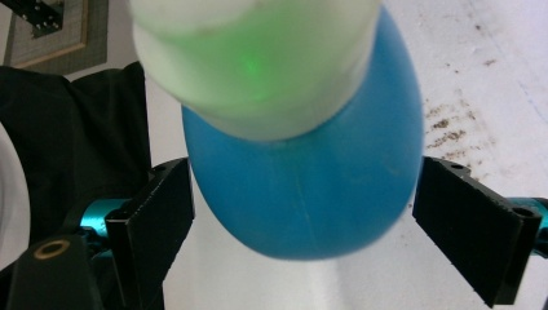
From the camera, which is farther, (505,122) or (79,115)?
(79,115)

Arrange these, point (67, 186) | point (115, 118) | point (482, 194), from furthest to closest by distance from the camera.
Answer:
point (115, 118) → point (67, 186) → point (482, 194)

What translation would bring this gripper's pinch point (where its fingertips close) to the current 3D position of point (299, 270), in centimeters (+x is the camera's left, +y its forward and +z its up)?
(-1.0, 9.1, -7.8)

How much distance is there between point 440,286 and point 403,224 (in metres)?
0.043

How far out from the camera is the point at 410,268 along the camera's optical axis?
0.614 feet

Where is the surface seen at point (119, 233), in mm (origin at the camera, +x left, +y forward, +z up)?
(35, 64, -18)

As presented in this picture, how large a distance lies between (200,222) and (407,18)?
243 mm

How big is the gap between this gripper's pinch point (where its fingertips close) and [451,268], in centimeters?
14.4

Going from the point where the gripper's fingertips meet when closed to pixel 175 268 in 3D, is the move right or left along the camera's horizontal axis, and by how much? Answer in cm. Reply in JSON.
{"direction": "left", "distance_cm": 8.9}

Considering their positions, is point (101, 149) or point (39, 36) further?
point (39, 36)

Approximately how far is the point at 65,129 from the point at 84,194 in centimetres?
7.3

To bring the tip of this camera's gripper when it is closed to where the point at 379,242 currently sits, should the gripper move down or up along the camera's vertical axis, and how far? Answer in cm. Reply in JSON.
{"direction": "down", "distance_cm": 5.5}

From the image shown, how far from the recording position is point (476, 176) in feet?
0.629

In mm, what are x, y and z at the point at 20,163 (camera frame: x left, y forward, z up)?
(220, 242, -8)

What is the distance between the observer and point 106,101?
296 mm

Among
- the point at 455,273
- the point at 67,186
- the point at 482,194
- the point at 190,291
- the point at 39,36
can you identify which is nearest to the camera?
the point at 482,194

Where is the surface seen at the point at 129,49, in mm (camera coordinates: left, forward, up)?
(627, 1219, 458)

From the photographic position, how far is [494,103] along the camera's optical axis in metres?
0.201

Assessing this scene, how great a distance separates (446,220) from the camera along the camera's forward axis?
0.280 feet

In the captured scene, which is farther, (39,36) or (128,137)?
(39,36)

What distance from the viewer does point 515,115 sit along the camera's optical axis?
196 millimetres

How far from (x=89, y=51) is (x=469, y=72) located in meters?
1.513

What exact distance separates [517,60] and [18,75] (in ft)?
1.512

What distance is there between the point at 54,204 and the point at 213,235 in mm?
149

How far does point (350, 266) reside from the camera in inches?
7.72

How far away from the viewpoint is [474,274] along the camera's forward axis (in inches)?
2.97

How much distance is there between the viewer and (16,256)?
209 mm
